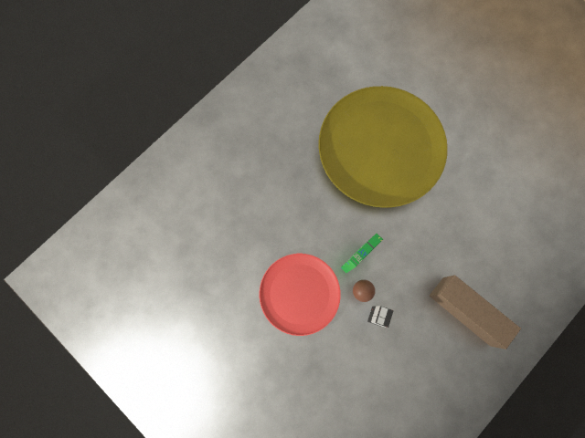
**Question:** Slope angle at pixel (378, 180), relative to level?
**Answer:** About 0°

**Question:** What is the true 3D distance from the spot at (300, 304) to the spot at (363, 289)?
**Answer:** About 4 inches

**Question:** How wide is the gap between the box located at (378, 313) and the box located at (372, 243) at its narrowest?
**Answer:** About 3 inches

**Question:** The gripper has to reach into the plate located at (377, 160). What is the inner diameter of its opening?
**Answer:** About 9 inches

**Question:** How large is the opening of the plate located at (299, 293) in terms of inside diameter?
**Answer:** About 5 inches

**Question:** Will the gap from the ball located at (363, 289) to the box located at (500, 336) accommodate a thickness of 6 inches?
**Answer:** No

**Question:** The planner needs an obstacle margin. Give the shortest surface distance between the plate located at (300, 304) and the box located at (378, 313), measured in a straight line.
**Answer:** About 2 inches

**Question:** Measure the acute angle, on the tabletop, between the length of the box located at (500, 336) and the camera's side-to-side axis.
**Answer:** About 41°

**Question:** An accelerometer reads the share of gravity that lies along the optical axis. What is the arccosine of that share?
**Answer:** About 12°

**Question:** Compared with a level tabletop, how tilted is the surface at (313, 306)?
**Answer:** About 0°

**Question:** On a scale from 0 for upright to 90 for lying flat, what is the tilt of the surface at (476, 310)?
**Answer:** About 90°

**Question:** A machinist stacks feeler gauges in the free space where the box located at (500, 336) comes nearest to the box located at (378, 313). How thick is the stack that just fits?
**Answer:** About 3 inches

